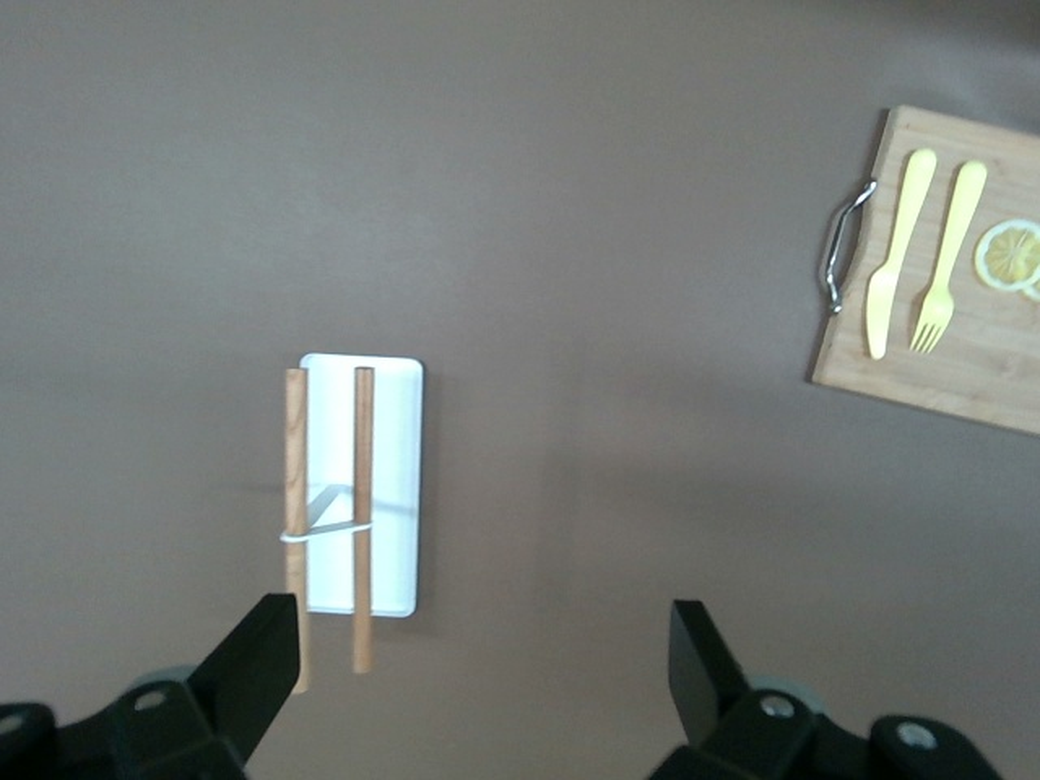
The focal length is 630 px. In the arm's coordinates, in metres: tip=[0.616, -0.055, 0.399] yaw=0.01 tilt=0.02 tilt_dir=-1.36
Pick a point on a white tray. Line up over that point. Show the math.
White tray: pixel (395, 472)
Where the gripper would land: (513, 420)
Offset right in the picture ≈ -0.106 m
Offset up in the picture ≈ -0.044 m
Picture right, in the arm's axes = (cos(yaw), sin(yaw)) = (cos(0.01), sin(0.01)) = (1.000, 0.010)
Picture up, in the arm's axes = (-sin(yaw), cos(yaw)) = (-0.010, 1.000)
Move = offset right × picture right + offset up × picture up = -0.106 × (1.000, 0.010) + (-0.044) × (-0.010, 1.000) = (-0.106, -0.045) m
New position = tip + move = (0.616, -0.055) + (-0.106, -0.045) = (0.510, -0.100) m
Length of the move = √((-0.106)² + (-0.045)²) = 0.115 m
Lined up to begin with (within 0.02 m)? 0.115 ≥ 0.02, so no
